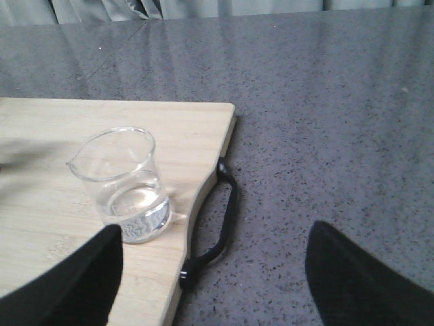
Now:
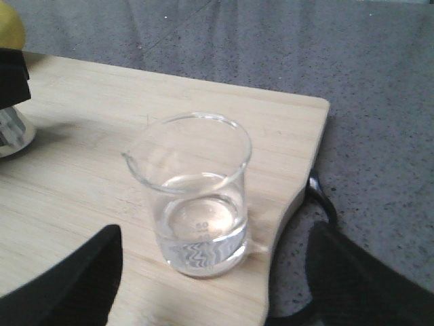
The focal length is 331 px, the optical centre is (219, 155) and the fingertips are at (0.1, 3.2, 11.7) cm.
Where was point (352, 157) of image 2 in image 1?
[254, 144]
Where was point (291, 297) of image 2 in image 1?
[208, 246]
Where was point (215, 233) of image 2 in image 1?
[143, 209]
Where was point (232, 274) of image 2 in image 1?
[162, 236]
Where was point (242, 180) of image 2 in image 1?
[153, 166]
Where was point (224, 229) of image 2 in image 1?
[150, 206]
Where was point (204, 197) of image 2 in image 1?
[135, 188]
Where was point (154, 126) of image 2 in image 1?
[89, 143]
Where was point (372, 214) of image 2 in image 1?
[265, 182]
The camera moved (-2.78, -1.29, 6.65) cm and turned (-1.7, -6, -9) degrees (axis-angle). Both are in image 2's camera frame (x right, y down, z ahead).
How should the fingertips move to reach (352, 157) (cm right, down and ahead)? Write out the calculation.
Same point in image 1: (254, 144)
Lens distortion: small
Corrected for the turn = (254, 144) rotated by (1.7, 6, 9) degrees = (292, 142)
Disparity in x = 292 − 352 = -60 px
Pixels from centre = 292 − 219 = 73 px
Depth = (focal length × move right − pixels from centre × move ahead) ÷ disparity = (331 × (-2.78) − 73 × 6.65) ÷ (-60) = (-920.18 − 485.45) ÷ (-60) = -1405.63 ÷ (-60) = 23.4 cm
Right of the camera = (x − centre x) × depth ÷ focal length = (352 − 219) × 23.4 ÷ 331 = 9.4 cm
Down from the camera = (y − centre y) × depth ÷ focal length = (157 − 155) × 23.4 ÷ 331 = 0.1 cm
Offset = (right, down, depth) − fingertips = (9.4, 0.1, 23.4) − (0.1, 3.2, 11.7) = (9.3, -3.1, 11.7) cm
Would closing now pinch that exact spot? no
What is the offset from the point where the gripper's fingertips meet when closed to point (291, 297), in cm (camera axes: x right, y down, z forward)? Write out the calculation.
Same point in image 1: (208, 246)
Lens distortion: small
Corrected for the turn = (208, 246) rotated by (1.7, 6, 9) degrees = (229, 235)
Disparity in x = 229 − 291 = -62 px
Pixels from centre = 229 − 219 = 10 px
Depth = (focal length × move right − pixels from centre × move ahead) ÷ disparity = (331 × (-2.78) − 10 × 6.65) ÷ (-62) = (-920.18 − 66.5) ÷ (-62) = -986.68 ÷ (-62) = 15.9 cm
Right of the camera = (x − centre x) × depth ÷ focal length = (291 − 219) × 15.9 ÷ 331 = 3.5 cm
Down from the camera = (y − centre y) × depth ÷ focal length = (297 − 155) × 15.9 ÷ 331 = 6.8 cm
Offset = (right, down, depth) − fingertips = (3.5, 6.8, 15.9) − (0.1, 3.2, 11.7) = (3.4, 3.6, 4.2) cm
Would closing now pinch that exact spot? no
